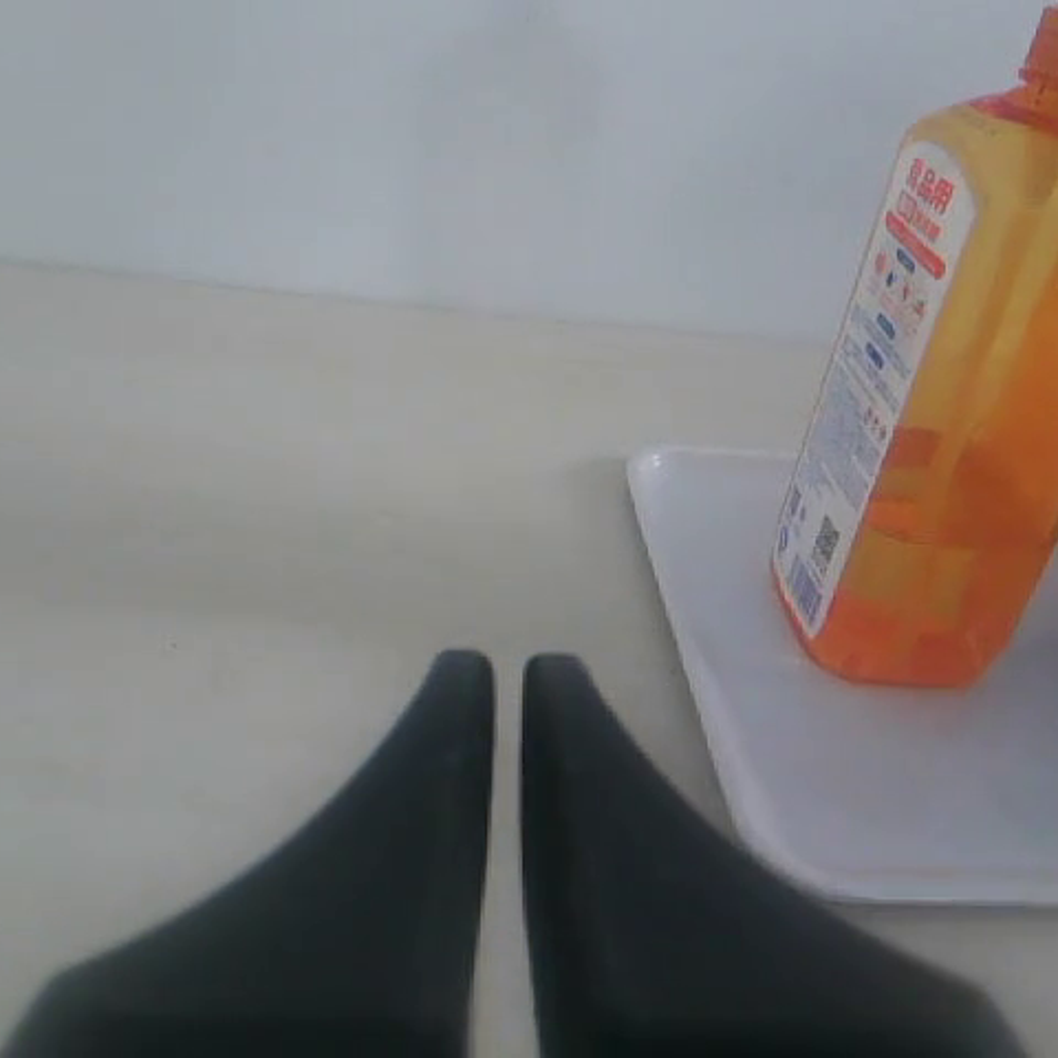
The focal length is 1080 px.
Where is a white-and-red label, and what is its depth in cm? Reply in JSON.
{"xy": [929, 214], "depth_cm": 34.9}
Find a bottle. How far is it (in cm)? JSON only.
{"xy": [1037, 236], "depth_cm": 31.8}
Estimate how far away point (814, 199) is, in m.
0.646
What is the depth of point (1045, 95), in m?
0.331
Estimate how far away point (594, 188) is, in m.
0.637
